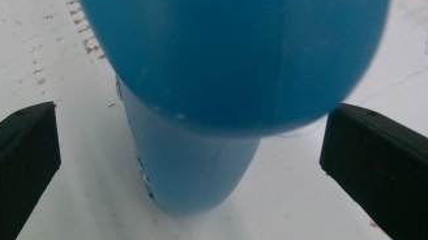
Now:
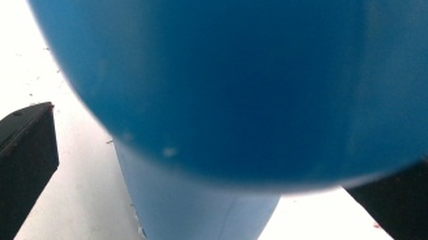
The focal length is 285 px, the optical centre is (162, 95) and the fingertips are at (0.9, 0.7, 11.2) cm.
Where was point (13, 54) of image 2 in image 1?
[14, 22]
